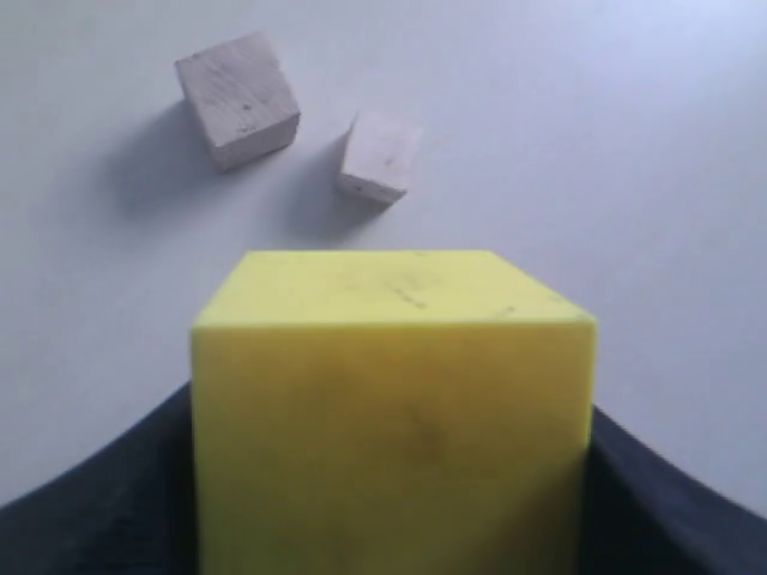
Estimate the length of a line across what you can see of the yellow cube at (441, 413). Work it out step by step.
Physical size ≈ 5.9 cm
Edges: (194, 413), (590, 413)
Apparent size = 590 - 194 = 396 px
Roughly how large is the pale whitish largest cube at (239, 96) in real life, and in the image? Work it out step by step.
Physical size ≈ 6.4 cm
Edges: (217, 45), (265, 154)
Apparent size = √((265 - 217)² + (154 - 45)²) = 119 px
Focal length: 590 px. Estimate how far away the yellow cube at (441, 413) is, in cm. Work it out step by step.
Distance = focal length × physical size / apparent size = 590 × 5.9 / 396 = 8.8 cm
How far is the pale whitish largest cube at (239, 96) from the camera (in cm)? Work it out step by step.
Distance = focal length × physical size / apparent size = 590 × 6.4 / 119 = 31.7 cm
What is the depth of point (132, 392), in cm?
33.1
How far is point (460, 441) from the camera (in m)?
0.090
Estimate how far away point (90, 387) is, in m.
0.326
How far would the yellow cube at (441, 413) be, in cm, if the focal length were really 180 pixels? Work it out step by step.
Distance = focal length × physical size / apparent size = 180 × 5.9 / 396 = 2.7 cm
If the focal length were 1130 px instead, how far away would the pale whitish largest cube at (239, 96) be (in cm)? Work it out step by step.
Distance = focal length × physical size / apparent size = 1130 × 6.4 / 119 = 60.8 cm
